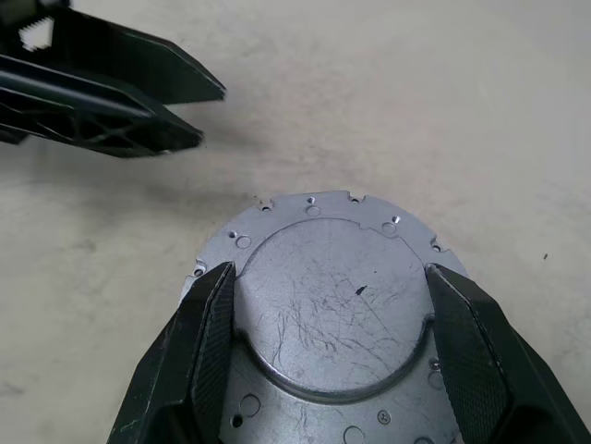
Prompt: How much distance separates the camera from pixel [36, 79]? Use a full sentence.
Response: Pixel [36, 79] has a depth from the camera of 4 inches.

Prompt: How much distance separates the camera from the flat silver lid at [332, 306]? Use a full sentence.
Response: The flat silver lid at [332, 306] has a depth from the camera of 4 inches.

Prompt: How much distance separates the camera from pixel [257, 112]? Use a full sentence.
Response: Pixel [257, 112] has a depth from the camera of 8 inches.

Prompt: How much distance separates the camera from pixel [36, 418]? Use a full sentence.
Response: Pixel [36, 418] has a depth from the camera of 4 inches.

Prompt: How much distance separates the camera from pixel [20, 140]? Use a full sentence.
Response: Pixel [20, 140] has a depth from the camera of 5 inches.

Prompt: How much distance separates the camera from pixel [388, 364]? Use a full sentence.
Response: Pixel [388, 364] has a depth from the camera of 4 inches.

